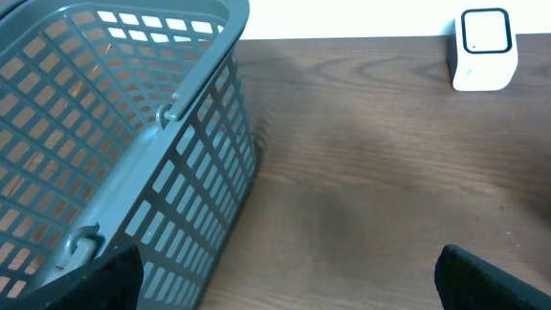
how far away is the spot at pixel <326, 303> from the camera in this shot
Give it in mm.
392
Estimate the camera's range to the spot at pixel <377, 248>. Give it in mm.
415
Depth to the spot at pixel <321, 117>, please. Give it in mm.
548
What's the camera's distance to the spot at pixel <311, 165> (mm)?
501
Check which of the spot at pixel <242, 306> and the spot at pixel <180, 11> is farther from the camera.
spot at pixel <242, 306>
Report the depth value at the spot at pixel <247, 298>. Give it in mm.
413
